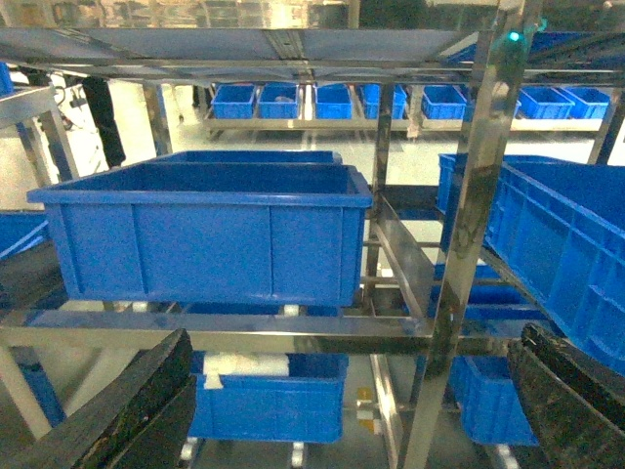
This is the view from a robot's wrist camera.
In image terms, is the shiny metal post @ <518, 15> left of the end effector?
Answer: nope
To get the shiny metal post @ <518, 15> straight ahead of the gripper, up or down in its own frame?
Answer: It's up.
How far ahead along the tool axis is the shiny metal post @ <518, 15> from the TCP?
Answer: Roughly 0.316 m ahead of the tips.
